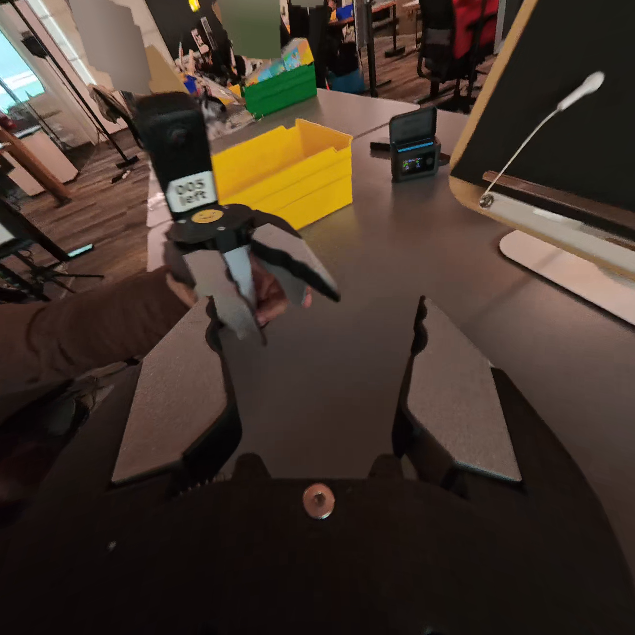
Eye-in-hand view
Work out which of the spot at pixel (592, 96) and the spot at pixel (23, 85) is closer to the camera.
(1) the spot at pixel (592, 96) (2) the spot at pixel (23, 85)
(1)
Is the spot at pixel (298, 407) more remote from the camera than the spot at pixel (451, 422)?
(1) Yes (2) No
(1)
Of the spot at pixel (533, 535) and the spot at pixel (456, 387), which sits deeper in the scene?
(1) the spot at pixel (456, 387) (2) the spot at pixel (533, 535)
(1)
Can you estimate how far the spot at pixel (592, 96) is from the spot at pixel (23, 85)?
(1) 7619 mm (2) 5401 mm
(1)
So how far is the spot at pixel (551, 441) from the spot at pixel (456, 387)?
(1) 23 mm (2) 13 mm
(1)
